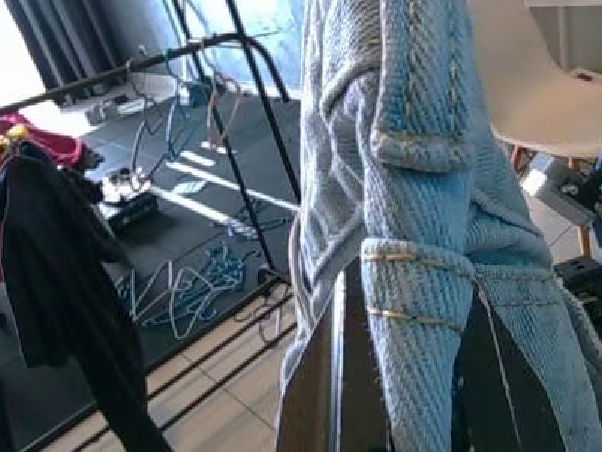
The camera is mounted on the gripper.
<question>Please report the distance between the lens and the folded denim @ [400, 127]. Don't guess: give can't see it if it isn't shown.</question>
<answer>about 7.7 cm</answer>
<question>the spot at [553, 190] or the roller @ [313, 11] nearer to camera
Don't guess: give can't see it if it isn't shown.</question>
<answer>can't see it</answer>
<question>How far does the camera sit from the spot at [491, 151]?</question>
<answer>about 11.8 cm</answer>
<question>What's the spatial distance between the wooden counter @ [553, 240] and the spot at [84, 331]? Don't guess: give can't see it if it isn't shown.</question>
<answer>can't see it</answer>
